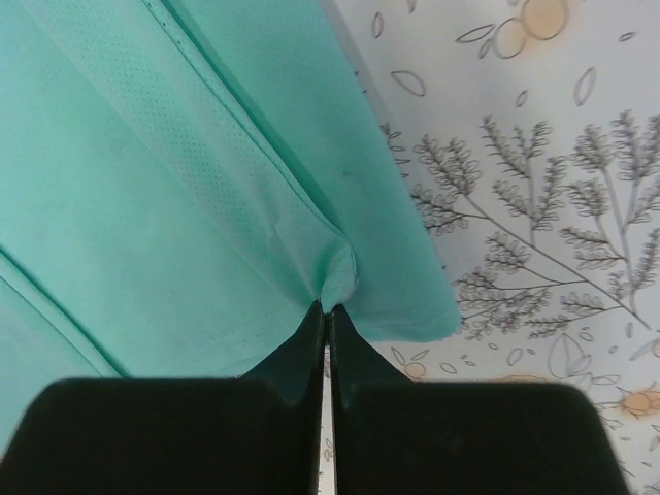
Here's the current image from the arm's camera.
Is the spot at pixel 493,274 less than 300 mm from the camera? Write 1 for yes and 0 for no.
1
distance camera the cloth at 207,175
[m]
0.144 m
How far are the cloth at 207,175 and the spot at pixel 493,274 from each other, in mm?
111 mm
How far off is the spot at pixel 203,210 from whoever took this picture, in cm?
15.3 cm
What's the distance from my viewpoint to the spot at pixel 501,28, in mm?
111 mm
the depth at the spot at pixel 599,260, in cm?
14.5 cm
